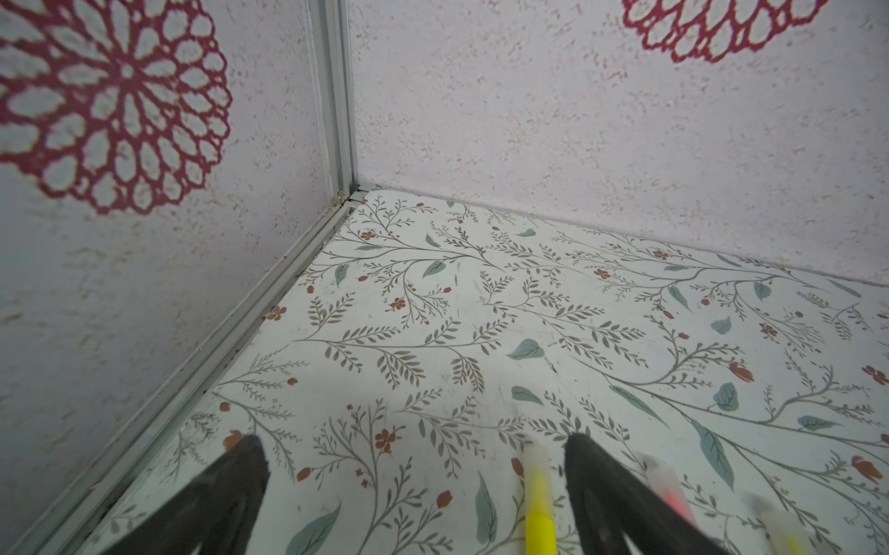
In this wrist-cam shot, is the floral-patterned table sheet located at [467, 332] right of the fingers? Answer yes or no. Yes.
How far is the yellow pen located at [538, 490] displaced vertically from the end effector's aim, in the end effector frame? Down by 3.9 inches.
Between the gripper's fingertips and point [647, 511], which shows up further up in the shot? The gripper's fingertips.
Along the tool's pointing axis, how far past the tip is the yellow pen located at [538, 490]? 1.9 inches.
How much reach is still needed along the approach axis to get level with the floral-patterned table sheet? 6.2 inches.
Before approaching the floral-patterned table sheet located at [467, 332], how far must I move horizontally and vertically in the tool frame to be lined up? Right by 1.8 inches, down by 3.0 inches.
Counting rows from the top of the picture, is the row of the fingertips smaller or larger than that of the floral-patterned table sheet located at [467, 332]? Larger.
